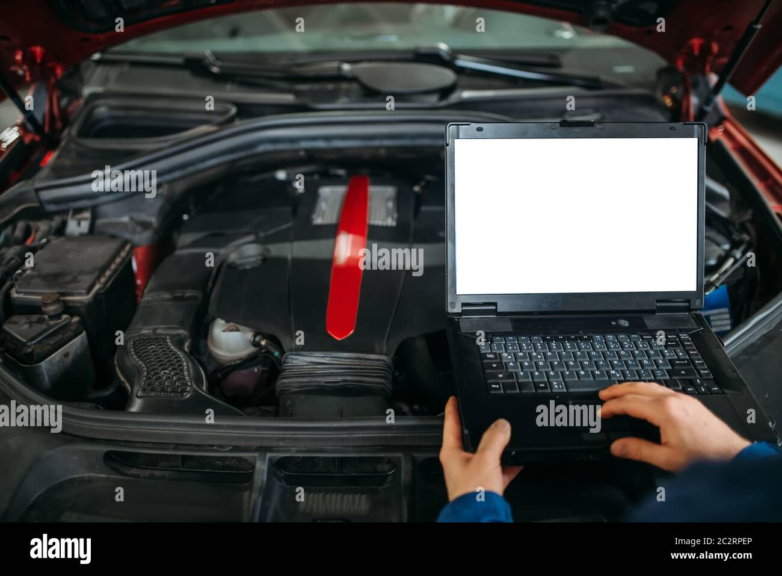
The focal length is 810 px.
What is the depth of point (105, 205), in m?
1.391
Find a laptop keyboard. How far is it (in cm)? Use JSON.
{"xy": [594, 363], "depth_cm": 103.0}
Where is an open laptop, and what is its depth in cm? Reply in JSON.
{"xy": [579, 281], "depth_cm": 109.4}
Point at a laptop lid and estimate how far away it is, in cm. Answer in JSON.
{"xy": [575, 215], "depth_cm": 109.7}
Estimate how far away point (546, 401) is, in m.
0.980
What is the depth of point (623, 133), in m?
1.085
